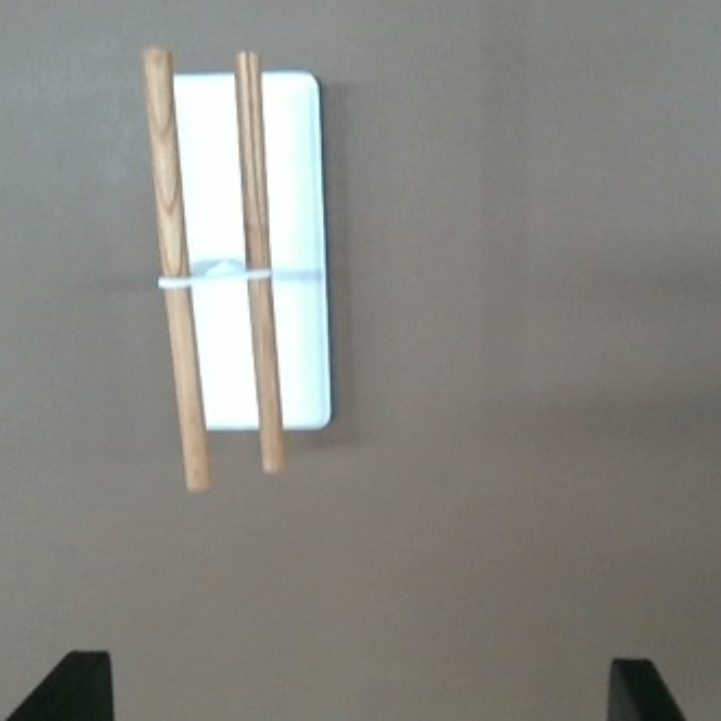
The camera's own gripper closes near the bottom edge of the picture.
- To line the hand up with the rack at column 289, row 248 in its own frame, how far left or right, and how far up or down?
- left by 75 mm, then up by 121 mm
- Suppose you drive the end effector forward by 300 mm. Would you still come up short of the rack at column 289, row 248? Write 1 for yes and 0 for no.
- 1
